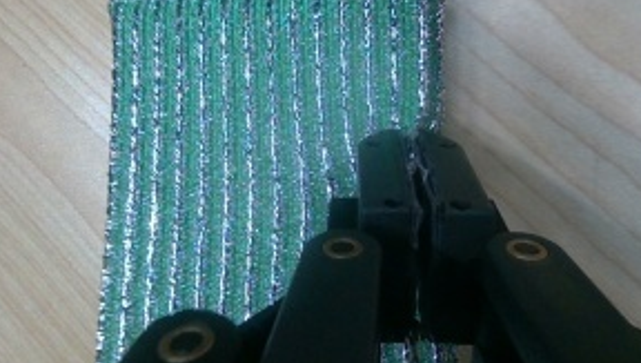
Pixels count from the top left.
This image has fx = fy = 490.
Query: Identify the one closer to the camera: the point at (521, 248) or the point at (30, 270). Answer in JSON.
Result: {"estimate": "point at (521, 248)"}
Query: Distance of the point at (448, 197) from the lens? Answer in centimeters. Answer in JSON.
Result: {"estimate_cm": 7.8}
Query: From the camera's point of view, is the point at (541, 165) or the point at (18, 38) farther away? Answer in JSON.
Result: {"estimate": "point at (18, 38)"}
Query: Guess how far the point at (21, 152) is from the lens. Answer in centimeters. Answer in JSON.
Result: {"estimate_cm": 15.4}
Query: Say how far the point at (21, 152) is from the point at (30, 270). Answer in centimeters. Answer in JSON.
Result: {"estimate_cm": 3.6}
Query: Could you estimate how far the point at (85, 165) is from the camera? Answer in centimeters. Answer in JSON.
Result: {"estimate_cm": 14.8}
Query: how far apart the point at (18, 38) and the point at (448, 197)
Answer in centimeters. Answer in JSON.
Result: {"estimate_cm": 14.8}
